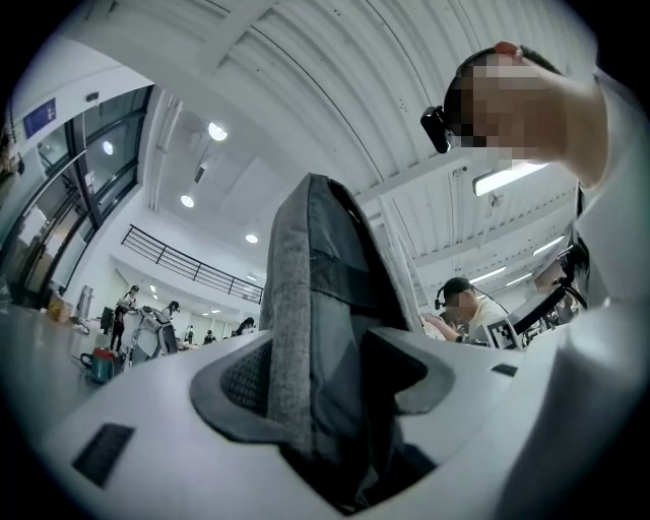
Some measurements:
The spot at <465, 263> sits 256.8 centimeters from the camera.
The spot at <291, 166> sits 129.6 centimeters from the camera.
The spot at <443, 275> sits 299.5 centimeters from the camera.
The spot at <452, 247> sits 222.8 centimeters from the camera.
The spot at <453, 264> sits 261.5 centimeters from the camera.
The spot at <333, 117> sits 96.0 centimeters from the camera.
